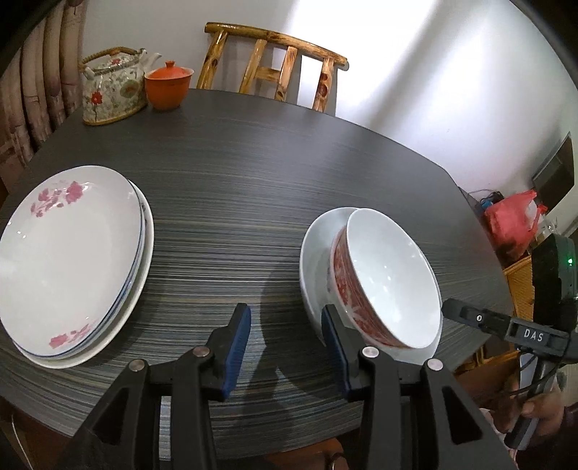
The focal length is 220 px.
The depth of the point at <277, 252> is 8.5 inches.
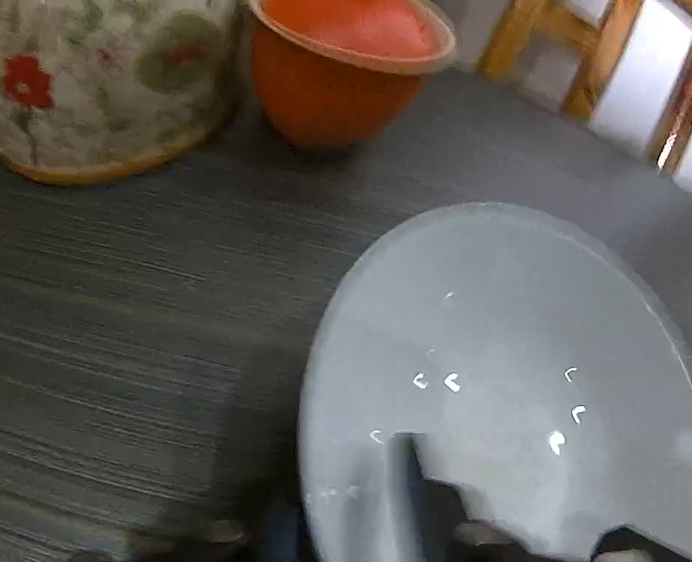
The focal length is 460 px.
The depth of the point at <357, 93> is 6.1 inches.
